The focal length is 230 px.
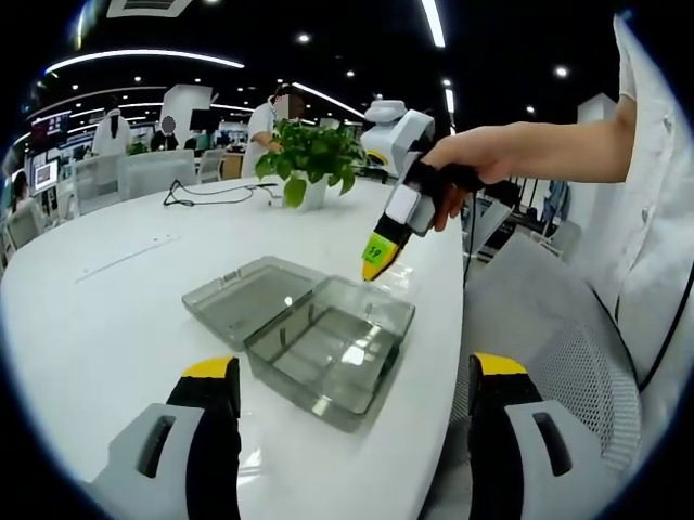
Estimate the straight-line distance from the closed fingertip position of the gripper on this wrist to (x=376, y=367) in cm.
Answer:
12.3

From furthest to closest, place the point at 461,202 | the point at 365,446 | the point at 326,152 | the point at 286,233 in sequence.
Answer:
1. the point at 326,152
2. the point at 286,233
3. the point at 461,202
4. the point at 365,446

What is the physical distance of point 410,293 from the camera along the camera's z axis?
1.228 feet

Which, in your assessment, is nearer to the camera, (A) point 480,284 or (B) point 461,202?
(B) point 461,202

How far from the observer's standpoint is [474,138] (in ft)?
0.56

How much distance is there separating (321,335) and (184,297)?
0.17 metres

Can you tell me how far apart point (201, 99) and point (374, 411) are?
6.06 meters

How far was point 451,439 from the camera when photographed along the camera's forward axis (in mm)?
152

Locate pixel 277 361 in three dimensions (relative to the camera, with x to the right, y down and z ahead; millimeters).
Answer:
(-76, 104, 205)

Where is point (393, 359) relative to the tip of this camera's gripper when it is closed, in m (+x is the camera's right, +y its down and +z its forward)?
(0.033, 0.032, 0.074)

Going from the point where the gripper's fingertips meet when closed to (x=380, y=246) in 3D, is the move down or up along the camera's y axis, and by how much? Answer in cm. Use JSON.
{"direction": "up", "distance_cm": 7.0}

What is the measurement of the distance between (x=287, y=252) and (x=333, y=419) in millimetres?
324

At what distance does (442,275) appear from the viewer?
1.501 ft

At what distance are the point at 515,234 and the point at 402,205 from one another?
1.040 ft

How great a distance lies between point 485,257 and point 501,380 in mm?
3120

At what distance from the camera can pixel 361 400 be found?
0.18 metres

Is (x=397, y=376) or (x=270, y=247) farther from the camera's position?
(x=270, y=247)

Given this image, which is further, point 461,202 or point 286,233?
point 286,233

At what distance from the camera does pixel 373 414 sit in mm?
171

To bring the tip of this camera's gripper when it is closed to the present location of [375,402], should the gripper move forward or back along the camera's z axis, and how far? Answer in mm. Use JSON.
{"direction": "forward", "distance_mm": 68}

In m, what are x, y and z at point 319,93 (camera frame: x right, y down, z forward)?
(-0.754, -3.802, 4.230)

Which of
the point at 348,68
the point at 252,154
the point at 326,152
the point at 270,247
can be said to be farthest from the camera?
the point at 348,68

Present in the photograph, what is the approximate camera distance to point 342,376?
0.20 m

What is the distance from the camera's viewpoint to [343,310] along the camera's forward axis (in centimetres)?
29.9

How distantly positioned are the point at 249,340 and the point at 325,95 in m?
5.68

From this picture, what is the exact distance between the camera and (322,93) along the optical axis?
167.29 inches

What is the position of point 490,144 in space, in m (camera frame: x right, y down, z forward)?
(0.132, -0.109, 0.169)
